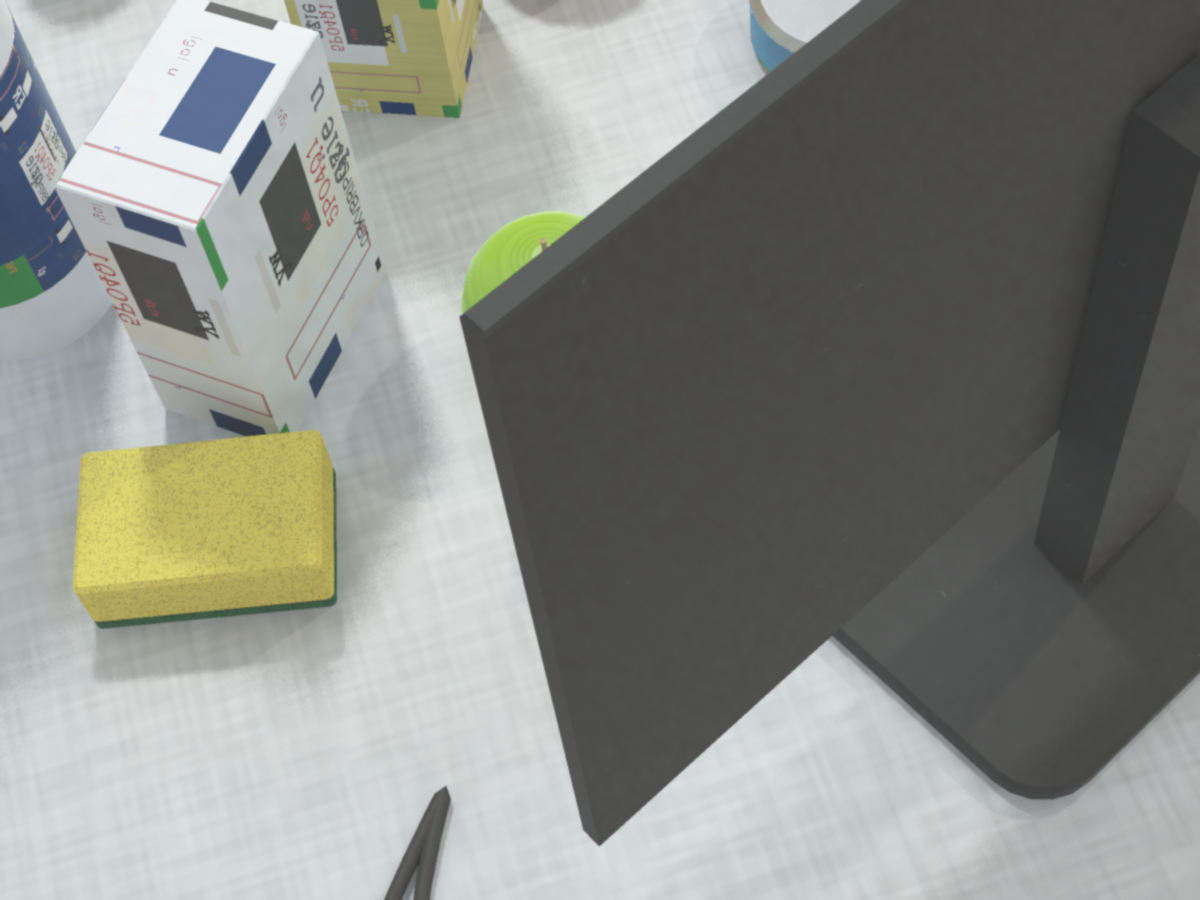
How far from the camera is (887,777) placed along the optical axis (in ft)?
2.609

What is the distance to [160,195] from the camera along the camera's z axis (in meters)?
0.758

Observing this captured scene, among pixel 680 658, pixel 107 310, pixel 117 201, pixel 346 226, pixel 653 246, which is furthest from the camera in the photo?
pixel 107 310

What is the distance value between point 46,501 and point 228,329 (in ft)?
0.447

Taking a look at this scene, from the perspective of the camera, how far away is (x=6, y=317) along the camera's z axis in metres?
0.892

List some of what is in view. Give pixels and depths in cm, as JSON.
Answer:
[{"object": "sponge", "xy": [206, 530], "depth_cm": 83.0}, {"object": "monitor", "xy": [875, 399], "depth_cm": 60.3}]

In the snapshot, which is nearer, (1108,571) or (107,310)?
(1108,571)

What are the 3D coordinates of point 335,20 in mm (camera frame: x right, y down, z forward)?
(-116, -189, 921)

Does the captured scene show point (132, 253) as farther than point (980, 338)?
Yes

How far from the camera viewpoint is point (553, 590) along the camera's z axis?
0.529m

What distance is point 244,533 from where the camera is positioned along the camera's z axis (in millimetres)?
828

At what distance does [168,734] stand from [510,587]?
14.7cm

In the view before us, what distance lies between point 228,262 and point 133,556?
5.10 inches

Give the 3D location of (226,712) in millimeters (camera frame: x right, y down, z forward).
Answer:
(-148, 104, 829)

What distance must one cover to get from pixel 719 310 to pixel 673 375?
0.019m

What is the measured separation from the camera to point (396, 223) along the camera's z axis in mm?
943

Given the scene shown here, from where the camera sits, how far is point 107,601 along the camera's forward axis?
0.830 metres

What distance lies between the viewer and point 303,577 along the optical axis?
82.4 centimetres
